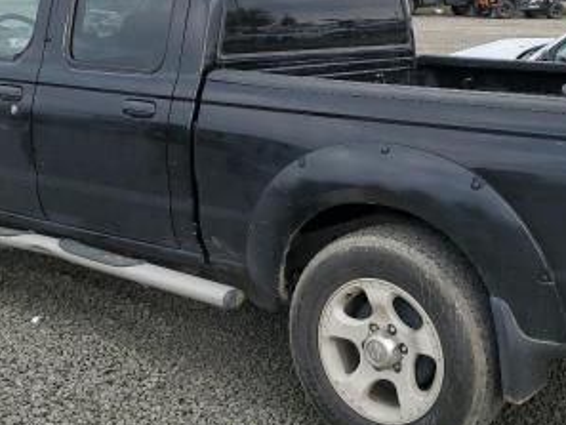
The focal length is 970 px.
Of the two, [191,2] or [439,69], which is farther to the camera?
[439,69]

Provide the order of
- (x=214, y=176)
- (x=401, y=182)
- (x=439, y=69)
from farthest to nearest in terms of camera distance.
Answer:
(x=439, y=69)
(x=214, y=176)
(x=401, y=182)

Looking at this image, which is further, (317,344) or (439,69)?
(439,69)

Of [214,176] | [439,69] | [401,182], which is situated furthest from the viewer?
[439,69]

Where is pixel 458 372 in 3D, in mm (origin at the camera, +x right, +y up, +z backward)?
(555, -506, -3059)

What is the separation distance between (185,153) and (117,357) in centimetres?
108

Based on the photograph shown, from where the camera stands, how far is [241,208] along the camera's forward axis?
3.59 metres

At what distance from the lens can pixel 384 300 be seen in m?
3.25

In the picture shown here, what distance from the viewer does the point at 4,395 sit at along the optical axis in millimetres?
3926

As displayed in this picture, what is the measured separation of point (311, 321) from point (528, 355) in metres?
0.79

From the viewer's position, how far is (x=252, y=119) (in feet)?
11.5

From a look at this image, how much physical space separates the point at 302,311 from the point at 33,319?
1.79 meters

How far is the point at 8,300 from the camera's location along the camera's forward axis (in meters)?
4.96

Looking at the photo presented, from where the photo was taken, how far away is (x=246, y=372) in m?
4.11

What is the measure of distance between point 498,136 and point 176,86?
1.37 m

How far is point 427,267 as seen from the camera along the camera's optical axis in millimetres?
3069

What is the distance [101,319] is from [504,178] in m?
2.44

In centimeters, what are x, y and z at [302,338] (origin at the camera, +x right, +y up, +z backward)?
(7, -44, -346)

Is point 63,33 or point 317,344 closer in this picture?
point 317,344

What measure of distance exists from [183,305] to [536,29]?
22605 mm

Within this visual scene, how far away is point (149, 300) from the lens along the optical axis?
4.92 meters

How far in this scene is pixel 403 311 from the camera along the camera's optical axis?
3265 millimetres

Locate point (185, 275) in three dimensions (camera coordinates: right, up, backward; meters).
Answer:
(-0.38, -0.25, -3.88)
